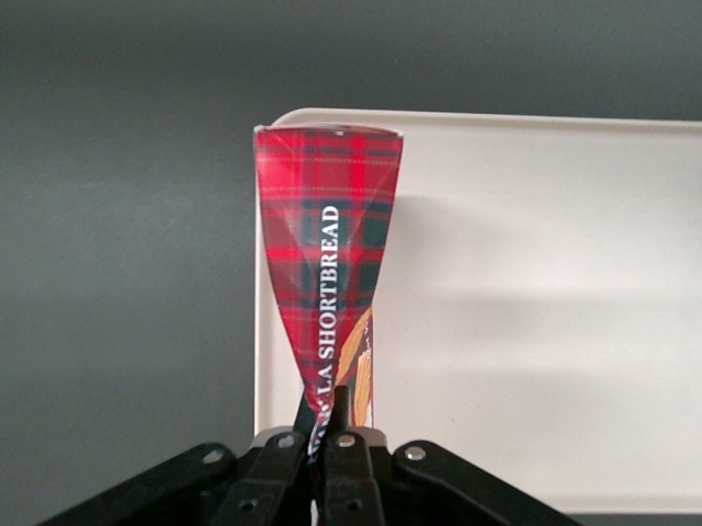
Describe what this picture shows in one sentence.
A black gripper pinches a red tartan shortbread package in front of a cream-coloured tray on a dark grey surface.
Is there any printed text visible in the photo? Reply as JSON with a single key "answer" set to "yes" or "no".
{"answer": "yes"}
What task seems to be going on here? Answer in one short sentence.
A gripper is holding a shortbread package over the edge of a tray.
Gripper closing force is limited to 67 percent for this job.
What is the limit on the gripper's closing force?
67 percent
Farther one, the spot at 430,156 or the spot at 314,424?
the spot at 430,156
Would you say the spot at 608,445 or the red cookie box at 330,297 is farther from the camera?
the spot at 608,445
